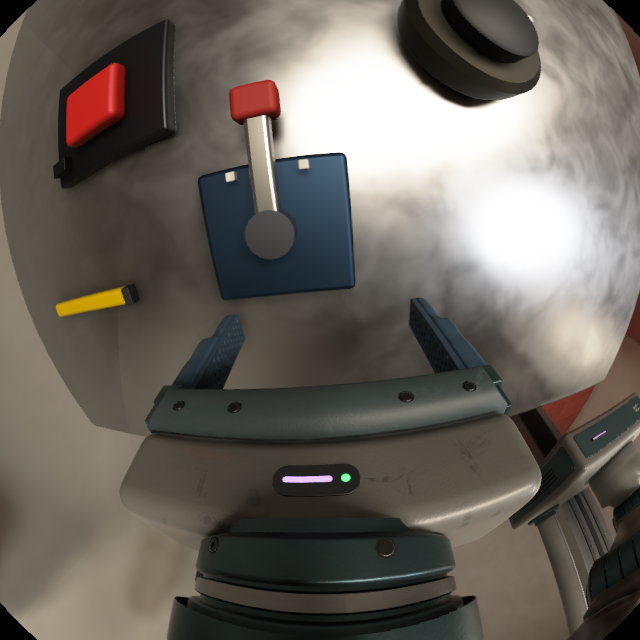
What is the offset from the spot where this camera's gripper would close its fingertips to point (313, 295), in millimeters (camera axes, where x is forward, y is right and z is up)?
(24, -8, 18)

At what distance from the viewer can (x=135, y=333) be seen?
20.6 cm

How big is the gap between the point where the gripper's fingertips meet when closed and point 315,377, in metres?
0.079

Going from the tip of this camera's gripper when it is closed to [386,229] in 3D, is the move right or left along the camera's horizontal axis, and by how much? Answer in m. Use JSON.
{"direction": "right", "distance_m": 0.042}

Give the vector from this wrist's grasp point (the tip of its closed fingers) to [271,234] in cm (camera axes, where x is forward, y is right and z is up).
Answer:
(-3.0, -3.0, 4.7)

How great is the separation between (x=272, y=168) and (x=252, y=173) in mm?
11

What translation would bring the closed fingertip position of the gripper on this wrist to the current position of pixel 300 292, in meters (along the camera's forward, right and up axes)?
(0.008, -0.016, 0.018)

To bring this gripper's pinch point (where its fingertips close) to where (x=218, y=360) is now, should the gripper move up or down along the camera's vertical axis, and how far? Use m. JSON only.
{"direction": "down", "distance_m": 0.021}

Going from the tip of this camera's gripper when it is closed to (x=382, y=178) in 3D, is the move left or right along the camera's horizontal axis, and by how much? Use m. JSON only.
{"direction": "right", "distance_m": 0.038}

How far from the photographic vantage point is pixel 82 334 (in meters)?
0.209

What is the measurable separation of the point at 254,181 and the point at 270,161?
0.014 meters

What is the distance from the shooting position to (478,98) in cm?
11.0

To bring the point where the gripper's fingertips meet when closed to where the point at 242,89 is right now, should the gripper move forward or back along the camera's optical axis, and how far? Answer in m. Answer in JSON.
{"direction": "back", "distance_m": 0.073}

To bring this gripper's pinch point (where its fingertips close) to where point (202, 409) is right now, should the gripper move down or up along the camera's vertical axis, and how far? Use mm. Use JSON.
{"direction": "down", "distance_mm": 28}

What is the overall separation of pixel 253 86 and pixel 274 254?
9.7 cm

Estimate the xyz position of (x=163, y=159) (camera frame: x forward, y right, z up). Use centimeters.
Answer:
(13.7, -11.4, 11.6)

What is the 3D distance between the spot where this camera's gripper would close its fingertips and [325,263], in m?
0.036

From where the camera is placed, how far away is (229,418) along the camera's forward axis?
0.067 meters

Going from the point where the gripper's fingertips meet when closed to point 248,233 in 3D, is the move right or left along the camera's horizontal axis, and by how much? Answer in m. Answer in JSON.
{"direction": "left", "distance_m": 0.043}

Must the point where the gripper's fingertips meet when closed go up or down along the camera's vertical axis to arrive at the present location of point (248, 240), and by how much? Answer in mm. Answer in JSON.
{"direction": "up", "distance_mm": 44}
